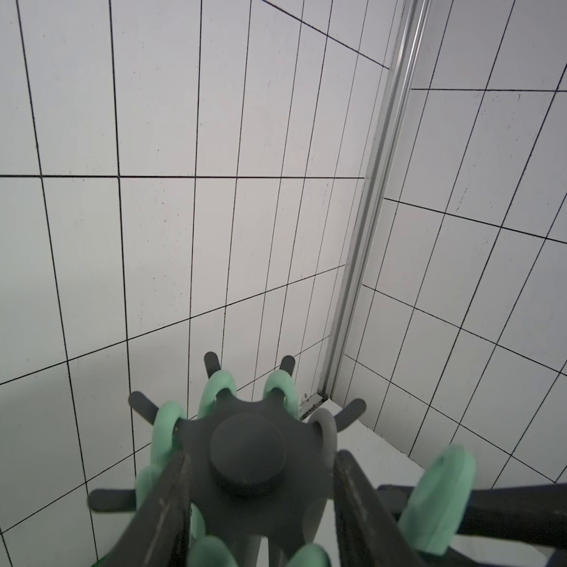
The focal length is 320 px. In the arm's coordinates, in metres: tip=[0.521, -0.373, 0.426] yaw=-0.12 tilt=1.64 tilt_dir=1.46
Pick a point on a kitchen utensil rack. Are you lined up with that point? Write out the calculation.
Kitchen utensil rack: pixel (250, 454)
Going straight down, the gripper lands at: (259, 465)
Gap right in the image ≈ -0.003 m
Gap up in the image ≈ 0.002 m
Image right, in the arm's axes = (cos(yaw), sin(yaw)) = (cos(-0.12), sin(-0.12)) = (0.993, -0.120)
Image up, in the arm's axes = (-sin(yaw), cos(yaw)) = (0.120, 0.993)
Move = gap right × image right + gap up × image up = -0.003 × (0.993, -0.120) + 0.002 × (0.120, 0.993) = (-0.003, 0.002) m
Goal = tip + move = (0.521, -0.373) + (-0.003, 0.002) = (0.518, -0.371) m
Distance to move = √((-0.003)² + 0.002²) = 0.004 m
Lined up (within 0.02 m)? 0.004 < 0.02, so yes
